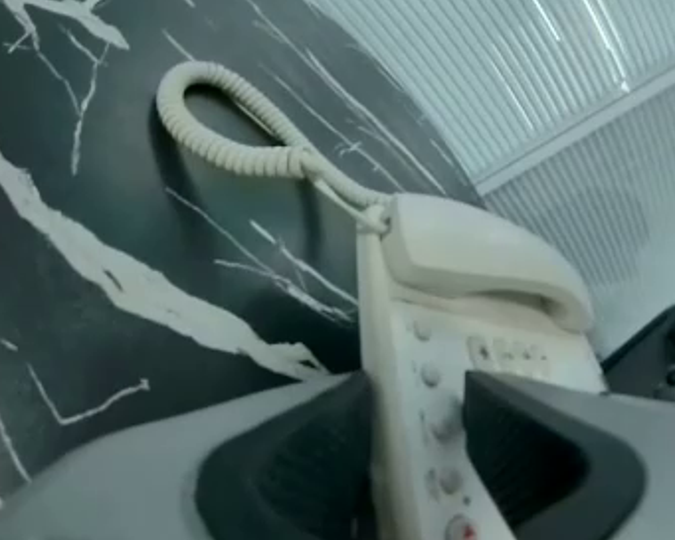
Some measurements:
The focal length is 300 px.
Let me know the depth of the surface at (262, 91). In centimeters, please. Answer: 24.6
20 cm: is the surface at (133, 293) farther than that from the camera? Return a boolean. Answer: False
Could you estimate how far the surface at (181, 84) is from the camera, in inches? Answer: 6.8
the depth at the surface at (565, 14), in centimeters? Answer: 35.0
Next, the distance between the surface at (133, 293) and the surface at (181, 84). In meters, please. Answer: 0.137
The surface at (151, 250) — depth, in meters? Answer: 0.145
